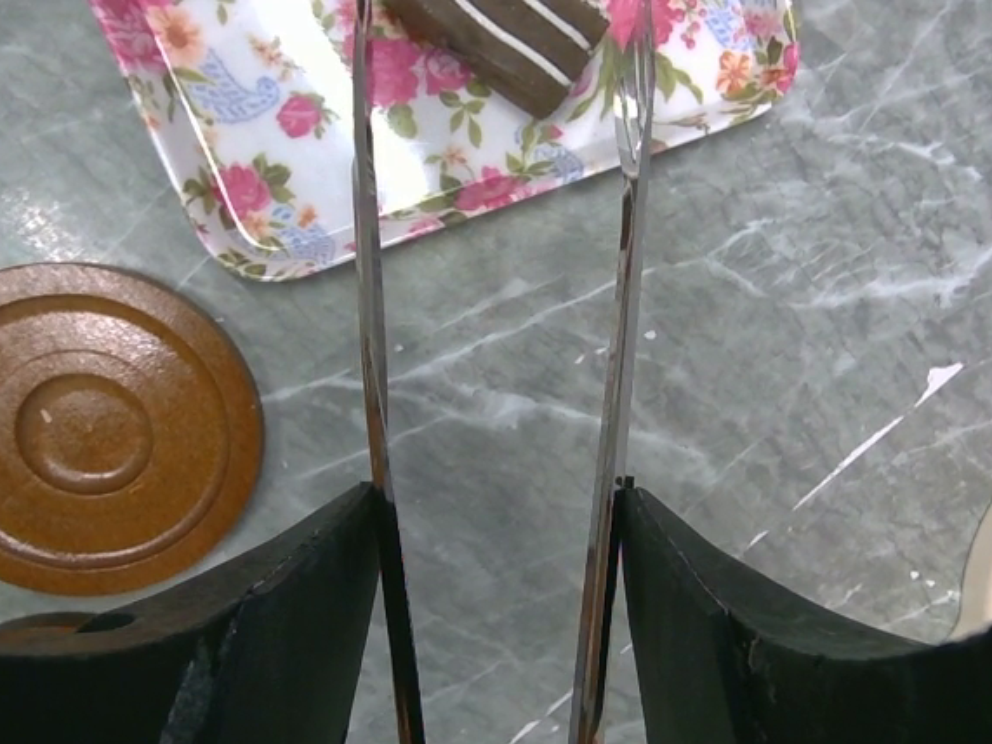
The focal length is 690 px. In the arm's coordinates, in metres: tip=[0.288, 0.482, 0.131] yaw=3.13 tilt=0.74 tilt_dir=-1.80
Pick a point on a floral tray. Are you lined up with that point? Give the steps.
Floral tray: at (240, 82)
Spot straight below the gripper: (453, 419)
Error right in the picture ~ -0.066 m
Error up in the picture ~ 0.112 m
Picture right, in the arm's axes = (cos(yaw), sin(yaw)) = (cos(3.13), sin(3.13)) = (-1.000, 0.012)
Picture up, in the arm's axes = (-sin(yaw), cos(yaw)) = (-0.012, -1.000)
Move = error right * picture right + error up * picture up = -0.066 * (-1.000, 0.012) + 0.112 * (-0.012, -1.000) = (0.065, -0.113) m
Target = tip + move = (0.288, 0.482) + (0.065, -0.113) = (0.353, 0.369) m
Distance to move = sqrt(0.065**2 + (-0.113)**2) = 0.130 m
Lined up (within 0.02 m)? 0.130 >= 0.02, so no
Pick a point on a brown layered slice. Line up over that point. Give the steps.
Brown layered slice: at (530, 47)
Spot straight below the gripper: (453, 419)
Error right in the picture ~ 0.023 m
Error up in the picture ~ 0.121 m
Picture right, in the arm's axes = (cos(yaw), sin(yaw)) = (cos(3.13), sin(3.13)) = (-1.000, 0.012)
Picture up, in the arm's axes = (-sin(yaw), cos(yaw)) = (-0.012, -1.000)
Move = error right * picture right + error up * picture up = 0.023 * (-1.000, 0.012) + 0.121 * (-0.012, -1.000) = (-0.024, -0.121) m
Target = tip + move = (0.288, 0.482) + (-0.024, -0.121) = (0.264, 0.361) m
Distance to move = sqrt((-0.024)**2 + (-0.121)**2) = 0.123 m
Lined up before moving (within 0.02 m)? 0.123 >= 0.02, so no
